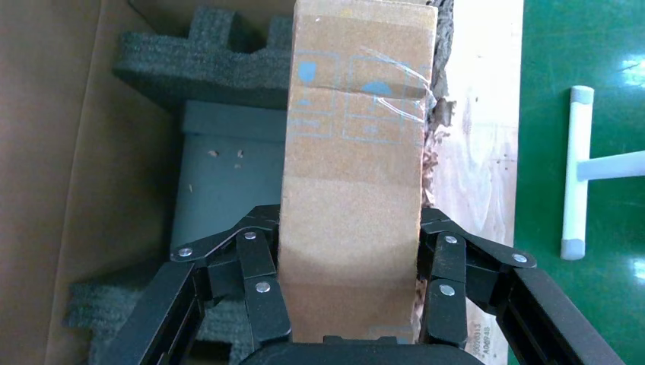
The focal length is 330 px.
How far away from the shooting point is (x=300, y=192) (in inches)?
4.76

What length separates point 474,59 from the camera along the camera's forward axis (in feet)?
1.292
